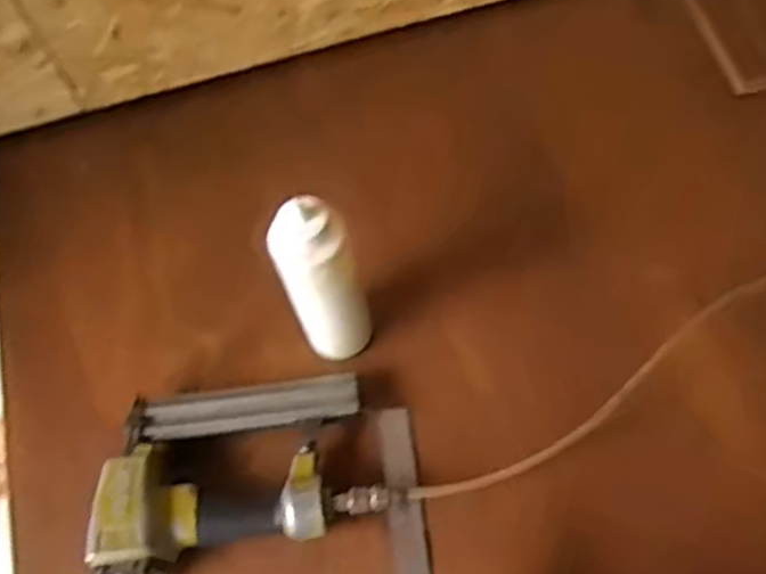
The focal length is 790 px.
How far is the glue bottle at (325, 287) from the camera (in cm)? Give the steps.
Edge pixels: (287, 199), (356, 355)
True span ≈ 15.1 cm
Apparent span = √((356 - 287)² + (355 - 199)²) = 171 px
Depth = focal length × true span / apparent span = 790 × 15.1 / 171 = 69.8 cm
